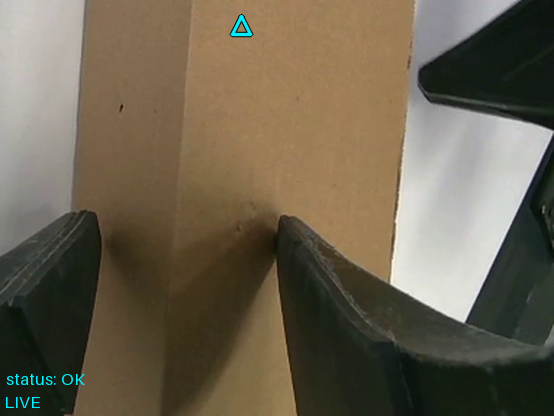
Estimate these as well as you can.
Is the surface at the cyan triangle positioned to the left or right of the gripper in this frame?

right

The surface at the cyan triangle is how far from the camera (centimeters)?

approximately 13.5 cm

